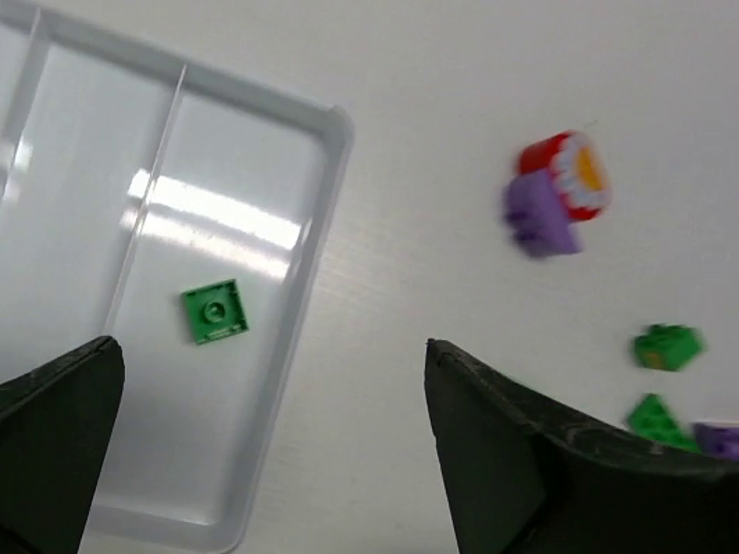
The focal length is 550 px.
Input: Do you agree or disagree: the gripper isn't to the left of the green lego @ x=216, y=315 in the wrist camera image.
Output: Agree.
Input: If this photo were flipped horizontally, which side would the white tray @ x=61, y=174 be on, left or right?
Output: Right.
